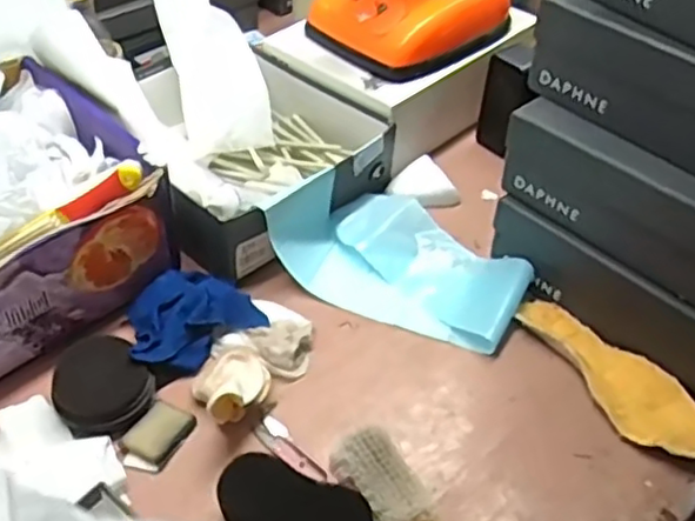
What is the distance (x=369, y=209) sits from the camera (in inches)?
33.86

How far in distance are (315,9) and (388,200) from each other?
268 millimetres

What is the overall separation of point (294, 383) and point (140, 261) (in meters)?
0.20

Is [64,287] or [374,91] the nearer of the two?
[64,287]

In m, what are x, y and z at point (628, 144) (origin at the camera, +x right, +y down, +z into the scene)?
(0.241, -0.101, 0.682)

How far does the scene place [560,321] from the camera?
0.77 m

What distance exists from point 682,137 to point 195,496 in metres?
0.50

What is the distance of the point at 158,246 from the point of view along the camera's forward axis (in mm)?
757

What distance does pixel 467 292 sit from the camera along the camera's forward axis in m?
0.81

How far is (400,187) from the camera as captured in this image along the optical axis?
93.8 cm

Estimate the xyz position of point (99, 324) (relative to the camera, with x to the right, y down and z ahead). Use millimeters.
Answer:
(-254, 65, 755)

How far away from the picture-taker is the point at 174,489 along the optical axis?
638mm

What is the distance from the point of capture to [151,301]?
0.74m

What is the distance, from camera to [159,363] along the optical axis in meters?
0.71

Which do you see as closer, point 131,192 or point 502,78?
point 131,192

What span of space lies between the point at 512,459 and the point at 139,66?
700mm

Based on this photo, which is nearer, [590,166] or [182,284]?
[590,166]

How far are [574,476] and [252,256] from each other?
1.216 feet

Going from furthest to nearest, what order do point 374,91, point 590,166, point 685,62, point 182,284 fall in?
point 374,91, point 182,284, point 590,166, point 685,62

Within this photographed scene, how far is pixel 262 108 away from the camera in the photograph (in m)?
0.90

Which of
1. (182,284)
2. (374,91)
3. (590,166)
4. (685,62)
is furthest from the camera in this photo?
(374,91)

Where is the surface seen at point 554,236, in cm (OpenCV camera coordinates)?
(19.7, -2.3, 75.5)
